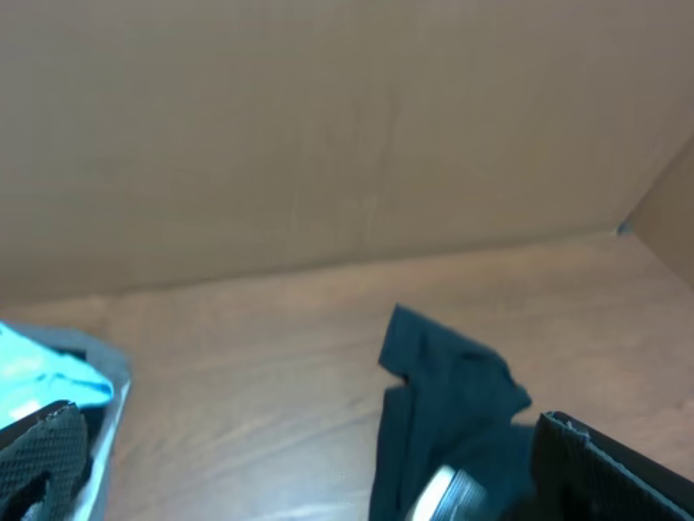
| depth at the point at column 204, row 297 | 74 cm |
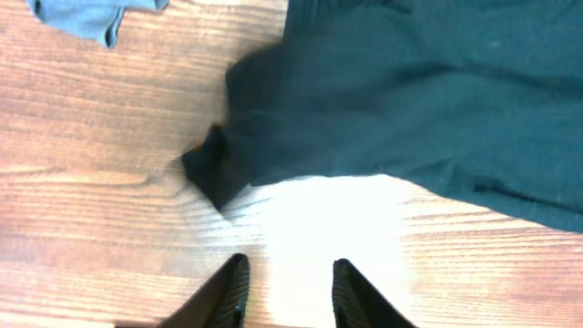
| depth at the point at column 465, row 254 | 31 cm |
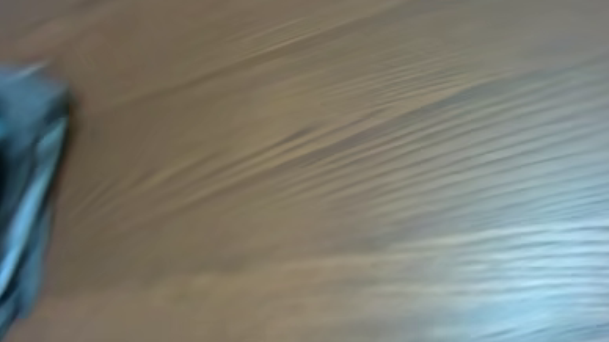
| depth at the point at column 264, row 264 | 45 cm |
